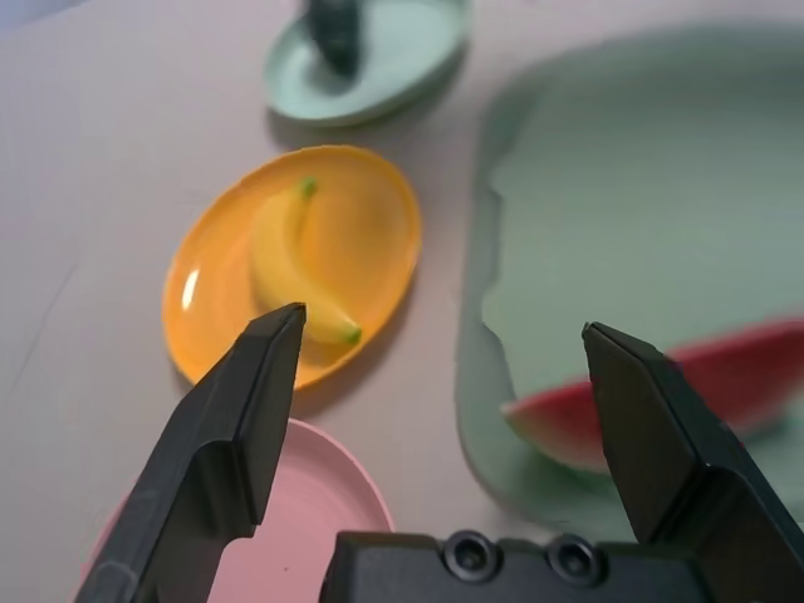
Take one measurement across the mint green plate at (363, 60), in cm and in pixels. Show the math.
True size ~ 17.0 cm
Endpoints: (265, 89), (466, 31)
Size in the image = sqrt((466 - 265)**2 + (89 - 31)**2) = 209 px
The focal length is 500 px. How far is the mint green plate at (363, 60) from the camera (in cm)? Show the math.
Depth = focal length * true size / size in the image = 500 * 17.0 / 209 = 40.7 cm
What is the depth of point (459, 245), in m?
0.302
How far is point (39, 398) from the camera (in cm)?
36.4
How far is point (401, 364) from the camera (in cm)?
27.9
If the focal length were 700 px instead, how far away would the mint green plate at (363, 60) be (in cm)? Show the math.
Depth = focal length * true size / size in the image = 700 * 17.0 / 209 = 56.9 cm
